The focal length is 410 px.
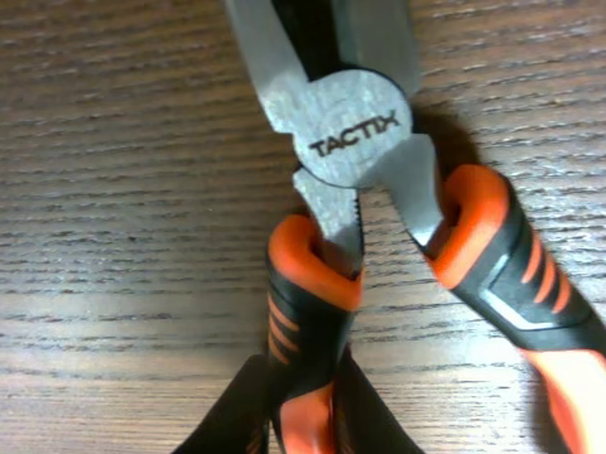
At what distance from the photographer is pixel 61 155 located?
7.6 centimetres

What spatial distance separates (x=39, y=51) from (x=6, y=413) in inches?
4.27

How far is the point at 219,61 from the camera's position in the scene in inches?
2.57

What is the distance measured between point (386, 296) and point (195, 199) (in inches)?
1.70

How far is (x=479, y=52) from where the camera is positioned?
61 millimetres

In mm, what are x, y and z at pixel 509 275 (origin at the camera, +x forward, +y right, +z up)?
(65, 33, -8)

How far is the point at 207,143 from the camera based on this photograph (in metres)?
0.07

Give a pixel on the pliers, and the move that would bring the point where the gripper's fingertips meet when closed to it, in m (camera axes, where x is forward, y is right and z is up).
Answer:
(357, 120), offset (-0.033, 0.009, 0.051)

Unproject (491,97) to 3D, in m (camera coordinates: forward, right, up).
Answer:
(0.064, 0.030, 0.020)

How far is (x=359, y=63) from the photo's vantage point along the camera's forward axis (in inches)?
2.35

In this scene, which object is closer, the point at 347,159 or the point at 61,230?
the point at 347,159

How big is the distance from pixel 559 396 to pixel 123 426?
11.1 cm

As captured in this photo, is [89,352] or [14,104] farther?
[89,352]

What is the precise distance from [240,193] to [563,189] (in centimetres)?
5.7

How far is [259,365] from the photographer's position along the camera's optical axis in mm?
85

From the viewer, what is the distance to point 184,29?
63mm

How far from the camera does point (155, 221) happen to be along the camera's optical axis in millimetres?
81
